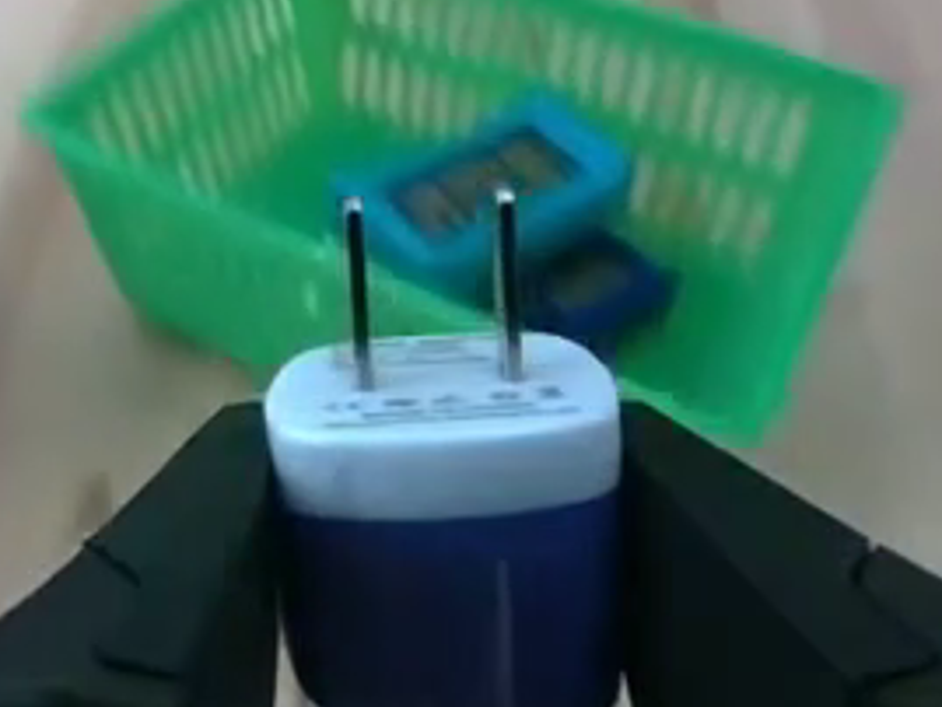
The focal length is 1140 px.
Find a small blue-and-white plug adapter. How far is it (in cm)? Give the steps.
Pixel: (446, 551)
Edge pixels: (281, 512), (618, 512)
Span in the image = 618 - 281 = 337 px
Actual span ≈ 2.5 cm
Distance from the camera = focal length * actual span / span in the image = 1140 * 2.5 / 337 = 8.5 cm
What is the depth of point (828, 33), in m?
0.355
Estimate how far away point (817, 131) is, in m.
0.243
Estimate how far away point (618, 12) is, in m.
0.256
